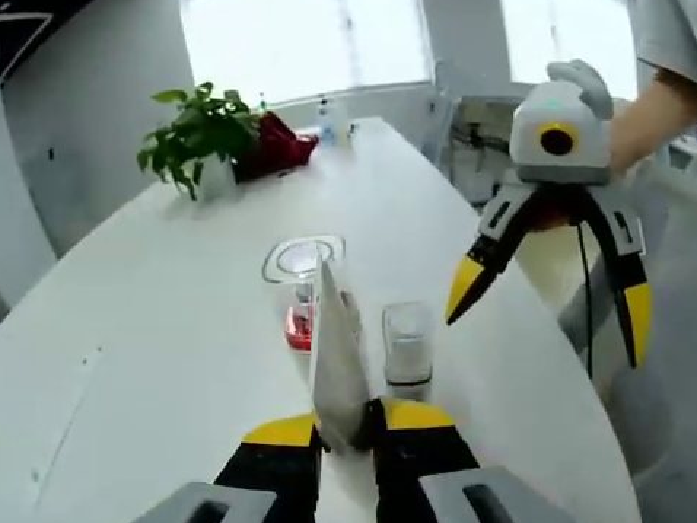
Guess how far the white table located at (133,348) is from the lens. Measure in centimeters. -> 33.1
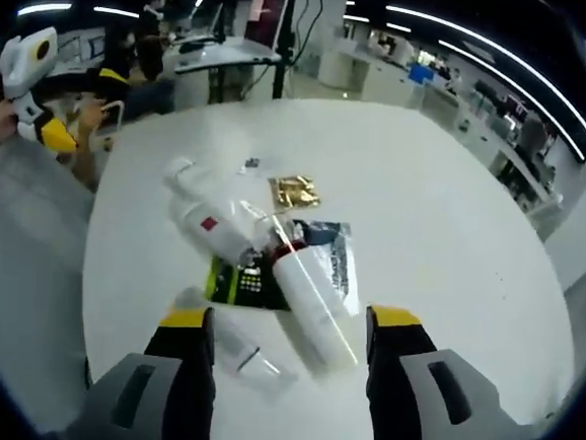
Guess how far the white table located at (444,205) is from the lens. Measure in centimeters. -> 35.8
